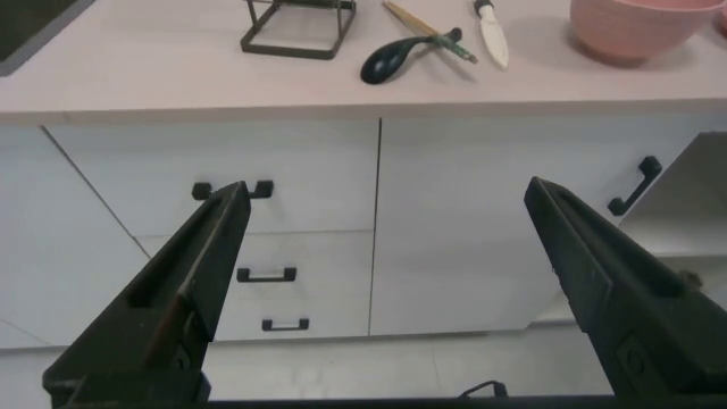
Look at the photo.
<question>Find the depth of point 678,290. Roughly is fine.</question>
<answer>3 inches</answer>
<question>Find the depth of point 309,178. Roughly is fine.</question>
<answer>19 inches</answer>
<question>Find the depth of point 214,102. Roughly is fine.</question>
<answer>15 inches</answer>
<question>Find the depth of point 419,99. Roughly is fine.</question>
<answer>15 inches</answer>
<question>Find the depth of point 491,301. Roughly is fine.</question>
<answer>33 inches</answer>
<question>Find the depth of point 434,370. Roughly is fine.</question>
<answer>39 inches</answer>
